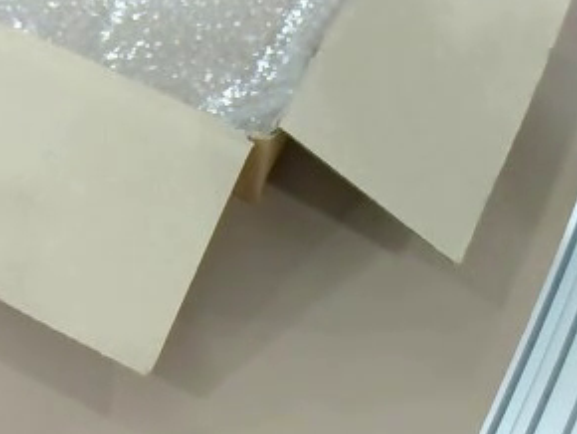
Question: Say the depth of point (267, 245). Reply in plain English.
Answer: From the lens, point (267, 245) is about 40.4 centimetres away.

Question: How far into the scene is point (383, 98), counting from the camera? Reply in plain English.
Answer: Point (383, 98) is at a depth of 33.3 centimetres.

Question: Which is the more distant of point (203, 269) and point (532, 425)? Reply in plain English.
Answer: In this photo, of point (203, 269) and point (532, 425), the more distant one is point (532, 425).

